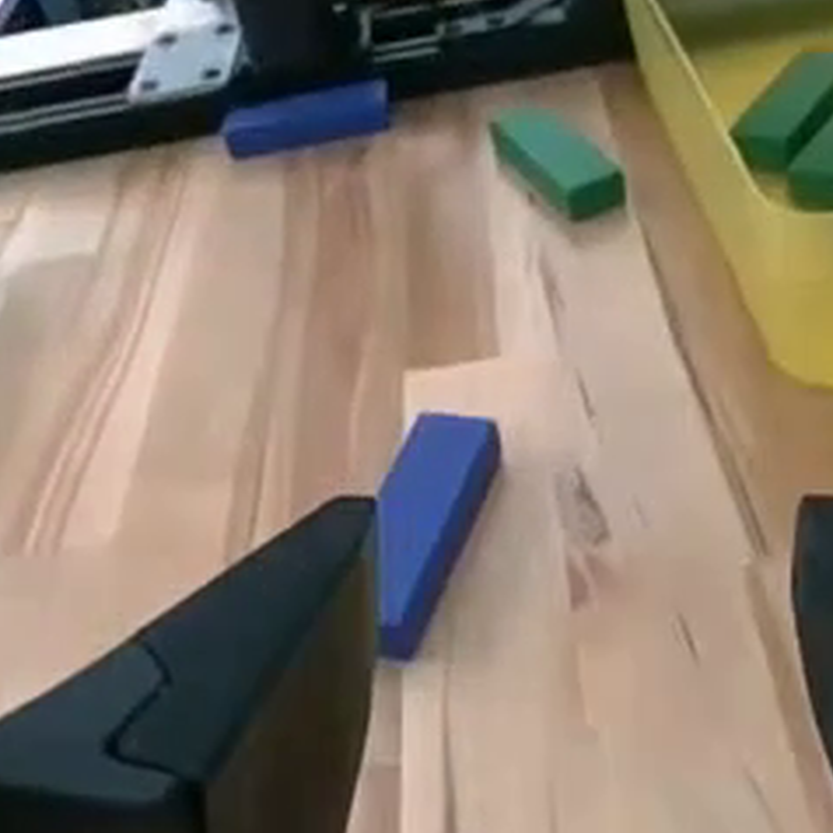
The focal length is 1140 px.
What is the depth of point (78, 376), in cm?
40.5
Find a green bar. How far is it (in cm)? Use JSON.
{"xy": [810, 89], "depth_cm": 44.5}
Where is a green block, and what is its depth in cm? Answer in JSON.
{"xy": [561, 166], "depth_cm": 43.7}
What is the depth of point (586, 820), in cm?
24.4
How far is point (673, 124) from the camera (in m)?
0.431
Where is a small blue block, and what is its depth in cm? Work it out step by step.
Location: (302, 120)
Endpoints: (227, 136), (388, 103)
Span in pixels = sqrt((388 - 227)^2 + (136 - 103)^2) = 164 px
True span ≈ 7.4 cm
Distance from the camera = focal length * true span / span in pixels = 1140 * 7.4 / 164 = 51.4 cm
